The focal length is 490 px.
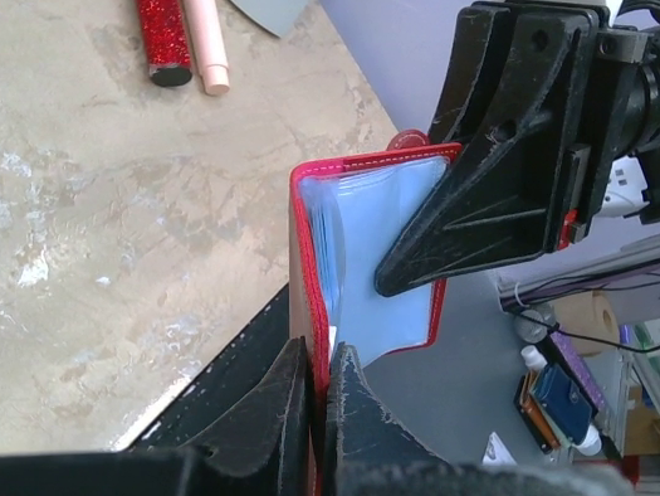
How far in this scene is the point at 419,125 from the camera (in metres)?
0.787

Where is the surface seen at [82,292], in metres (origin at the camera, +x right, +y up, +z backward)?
(-0.186, -0.034, -0.373)

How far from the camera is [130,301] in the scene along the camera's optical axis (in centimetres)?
39.5

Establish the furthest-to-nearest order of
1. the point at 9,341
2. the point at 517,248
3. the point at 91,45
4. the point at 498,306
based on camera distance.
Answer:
the point at 498,306
the point at 91,45
the point at 9,341
the point at 517,248

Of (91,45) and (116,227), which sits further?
(91,45)

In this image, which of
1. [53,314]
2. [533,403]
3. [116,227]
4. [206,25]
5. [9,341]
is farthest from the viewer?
[533,403]

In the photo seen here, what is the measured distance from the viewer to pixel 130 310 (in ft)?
1.290

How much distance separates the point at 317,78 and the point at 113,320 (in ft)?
1.412

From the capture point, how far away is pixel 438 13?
0.686 metres

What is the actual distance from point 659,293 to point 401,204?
0.756 m

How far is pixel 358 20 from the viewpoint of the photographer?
741mm

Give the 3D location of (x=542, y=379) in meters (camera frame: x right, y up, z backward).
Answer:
(0.329, -0.204, -0.736)

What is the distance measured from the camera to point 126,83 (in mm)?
459

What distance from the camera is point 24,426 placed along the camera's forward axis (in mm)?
320

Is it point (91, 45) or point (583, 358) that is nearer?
point (91, 45)

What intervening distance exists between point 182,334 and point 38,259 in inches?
4.81

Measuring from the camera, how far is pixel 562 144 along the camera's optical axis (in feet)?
0.625

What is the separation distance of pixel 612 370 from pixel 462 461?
4.112ft

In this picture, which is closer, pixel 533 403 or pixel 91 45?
pixel 91 45

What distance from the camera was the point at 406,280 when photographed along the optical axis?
0.658 feet

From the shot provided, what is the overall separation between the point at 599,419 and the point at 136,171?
0.932 m

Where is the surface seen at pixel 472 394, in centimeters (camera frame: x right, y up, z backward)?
(20.0, -20.6, -67.3)

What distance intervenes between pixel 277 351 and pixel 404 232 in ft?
1.005
